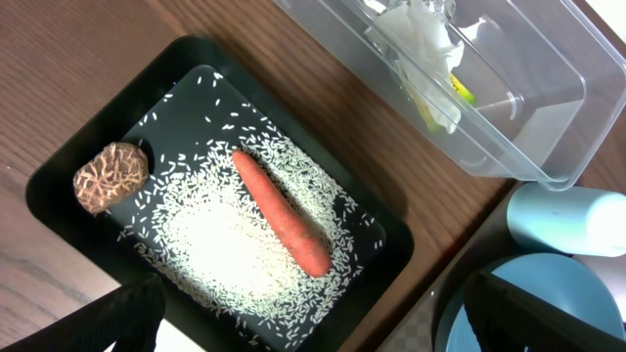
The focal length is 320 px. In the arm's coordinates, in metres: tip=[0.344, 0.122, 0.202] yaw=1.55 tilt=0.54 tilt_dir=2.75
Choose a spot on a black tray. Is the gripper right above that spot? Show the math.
Black tray: at (88, 231)
Where the gripper would land: (268, 222)
Offset right in the image ≈ -0.148 m
Offset up in the image ≈ -0.008 m
Image right, in the arm's axes = (cos(yaw), sin(yaw)) = (cos(1.55), sin(1.55)) = (0.021, 1.000)
Image up, in the arm's axes = (-sin(yaw), cos(yaw)) = (-1.000, 0.021)
Move = offset right × image right + offset up × image up = -0.148 × (0.021, 1.000) + (-0.008) × (-1.000, 0.021) = (0.005, -0.148) m
Target = tip + move = (0.344, 0.122) + (0.005, -0.148) = (0.349, -0.026) m
Distance to move = √(0.005² + (-0.148)²) = 0.148 m
Lined up (within 0.02 m)? 0.148 ≥ 0.02, so no
